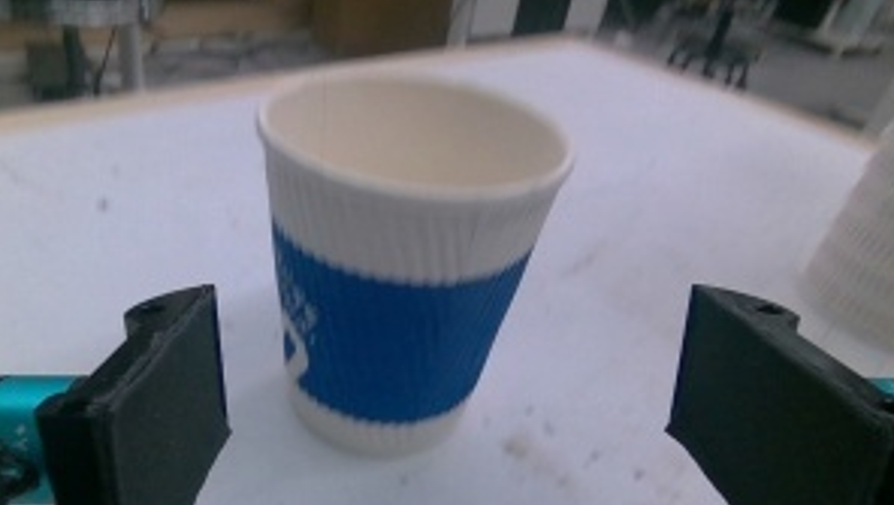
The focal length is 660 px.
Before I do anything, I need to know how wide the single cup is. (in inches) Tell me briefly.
Close to 2.6 inches.

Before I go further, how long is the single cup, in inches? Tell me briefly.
Looks like 4.1 inches.

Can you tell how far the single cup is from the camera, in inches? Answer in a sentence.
It's about 5.6 inches away.

